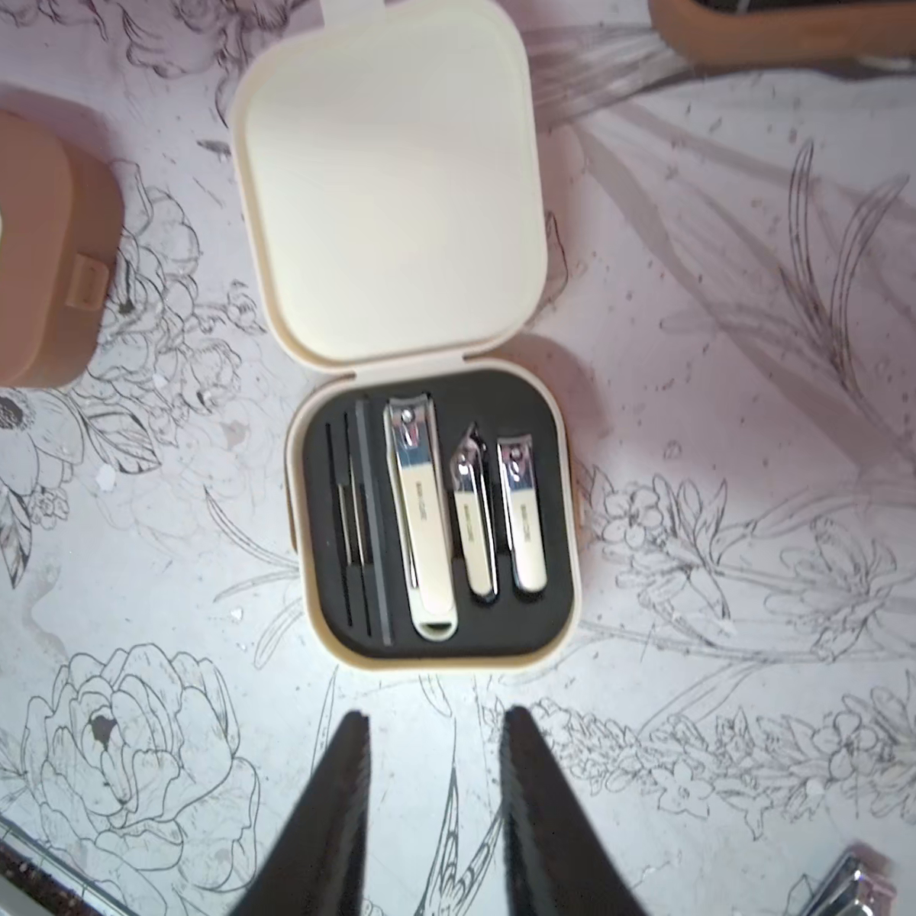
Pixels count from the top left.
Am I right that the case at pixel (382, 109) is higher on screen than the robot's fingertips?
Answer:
Yes.
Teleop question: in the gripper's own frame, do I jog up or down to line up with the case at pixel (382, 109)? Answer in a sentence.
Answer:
To aim directly at the case at pixel (382, 109), the end effector must shift, in its own frame, up.
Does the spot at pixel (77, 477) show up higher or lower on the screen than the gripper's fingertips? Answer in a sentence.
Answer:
The spot at pixel (77, 477) is higher in the image.
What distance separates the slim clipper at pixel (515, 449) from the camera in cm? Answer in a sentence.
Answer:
The range from the camera to the slim clipper at pixel (515, 449) is 18.5 cm.
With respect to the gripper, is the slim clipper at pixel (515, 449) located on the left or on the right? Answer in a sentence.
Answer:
Compared with the jaws, the slim clipper at pixel (515, 449) is off to the right.
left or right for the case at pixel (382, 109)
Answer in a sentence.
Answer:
Compared with the jaws, the case at pixel (382, 109) is off to the left.
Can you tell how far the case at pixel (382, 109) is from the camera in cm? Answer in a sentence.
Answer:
Measured from the camera, the case at pixel (382, 109) is 18.7 cm away.
